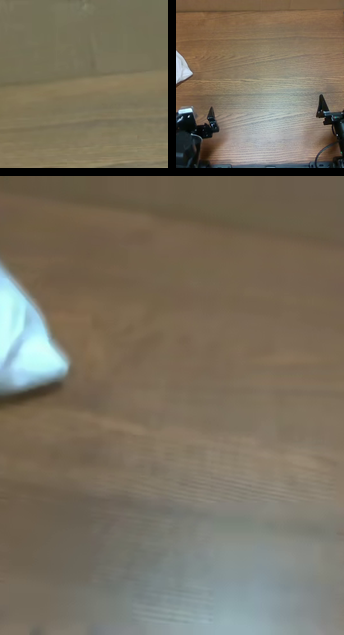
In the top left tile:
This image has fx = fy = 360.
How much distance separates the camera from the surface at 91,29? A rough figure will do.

61 centimeters or so.

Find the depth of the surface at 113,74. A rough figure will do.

The camera is 64 centimeters from the surface at 113,74.

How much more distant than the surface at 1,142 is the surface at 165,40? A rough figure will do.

by 10 centimeters

